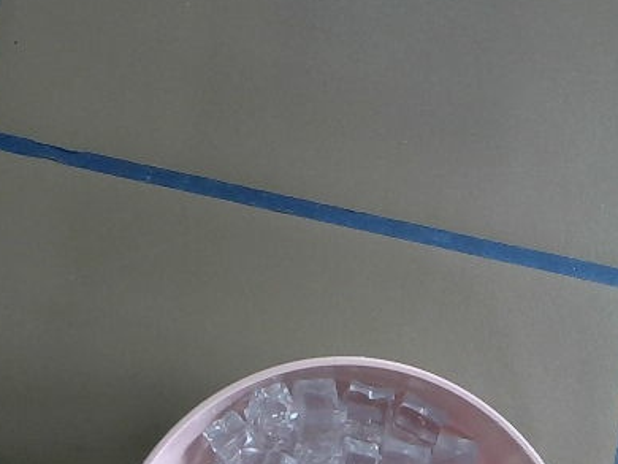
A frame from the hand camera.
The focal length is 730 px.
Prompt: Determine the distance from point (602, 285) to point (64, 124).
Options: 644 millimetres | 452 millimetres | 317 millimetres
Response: 317 millimetres

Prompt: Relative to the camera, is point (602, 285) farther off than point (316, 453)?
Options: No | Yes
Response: Yes

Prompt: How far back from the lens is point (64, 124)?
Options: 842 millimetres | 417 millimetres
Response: 417 millimetres

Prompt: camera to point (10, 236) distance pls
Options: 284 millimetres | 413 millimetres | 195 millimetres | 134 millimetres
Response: 413 millimetres

